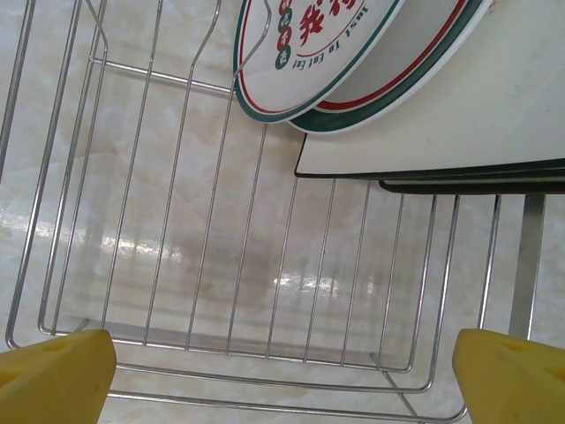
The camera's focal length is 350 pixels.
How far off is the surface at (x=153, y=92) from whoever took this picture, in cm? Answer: 27.5cm
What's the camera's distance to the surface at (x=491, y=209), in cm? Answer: 32.3cm
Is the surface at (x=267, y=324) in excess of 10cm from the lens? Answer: yep
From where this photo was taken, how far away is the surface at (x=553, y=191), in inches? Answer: 6.8in
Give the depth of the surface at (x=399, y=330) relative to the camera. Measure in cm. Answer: 30.6cm
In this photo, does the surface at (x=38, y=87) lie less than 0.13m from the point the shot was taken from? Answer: nope
